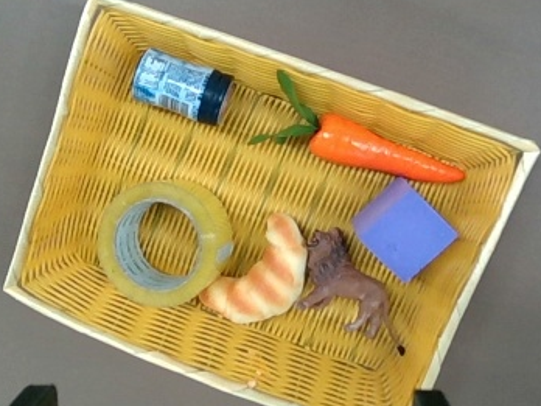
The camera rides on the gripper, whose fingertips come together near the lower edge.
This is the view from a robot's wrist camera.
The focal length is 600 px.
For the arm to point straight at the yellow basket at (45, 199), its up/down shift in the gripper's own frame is 0.003 m up.
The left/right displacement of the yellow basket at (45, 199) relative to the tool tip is 0.194 m to the left.
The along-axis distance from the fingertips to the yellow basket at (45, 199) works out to 0.374 m.
